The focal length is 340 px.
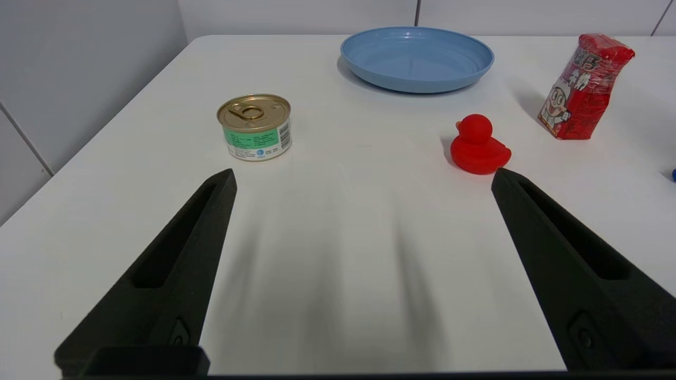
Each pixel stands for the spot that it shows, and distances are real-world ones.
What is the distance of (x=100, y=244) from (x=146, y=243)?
0.032 meters

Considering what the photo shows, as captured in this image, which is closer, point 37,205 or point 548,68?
point 37,205

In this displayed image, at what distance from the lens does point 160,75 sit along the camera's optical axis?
1.508ft

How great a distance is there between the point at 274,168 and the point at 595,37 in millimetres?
310

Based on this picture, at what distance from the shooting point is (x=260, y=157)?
30.6 cm

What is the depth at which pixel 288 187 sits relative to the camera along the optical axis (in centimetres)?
28.2

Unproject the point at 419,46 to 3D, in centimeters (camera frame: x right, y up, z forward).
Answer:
(11.5, 22.5, 51.3)

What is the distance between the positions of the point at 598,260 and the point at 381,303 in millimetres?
137

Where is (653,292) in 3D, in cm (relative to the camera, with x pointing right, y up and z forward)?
(6.4, -2.0, 7.0)

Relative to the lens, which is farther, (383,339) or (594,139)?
(594,139)

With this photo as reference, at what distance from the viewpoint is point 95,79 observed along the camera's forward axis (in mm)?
382

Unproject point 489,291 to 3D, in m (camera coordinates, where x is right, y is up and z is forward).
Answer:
(0.090, -0.059, 0.208)

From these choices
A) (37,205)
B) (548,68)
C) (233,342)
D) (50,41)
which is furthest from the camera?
(548,68)

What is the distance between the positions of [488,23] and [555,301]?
0.613 meters

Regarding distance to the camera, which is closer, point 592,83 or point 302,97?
point 592,83

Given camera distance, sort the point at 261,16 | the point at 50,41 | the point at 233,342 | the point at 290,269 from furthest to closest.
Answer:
1. the point at 261,16
2. the point at 50,41
3. the point at 290,269
4. the point at 233,342

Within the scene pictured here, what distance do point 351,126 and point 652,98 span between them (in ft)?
1.188

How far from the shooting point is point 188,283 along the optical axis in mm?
79

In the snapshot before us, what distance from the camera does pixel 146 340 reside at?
62 millimetres

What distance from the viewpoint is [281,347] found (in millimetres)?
183

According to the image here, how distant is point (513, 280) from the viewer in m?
0.213

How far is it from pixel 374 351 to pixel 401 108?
275 mm

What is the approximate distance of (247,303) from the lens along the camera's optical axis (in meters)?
0.203
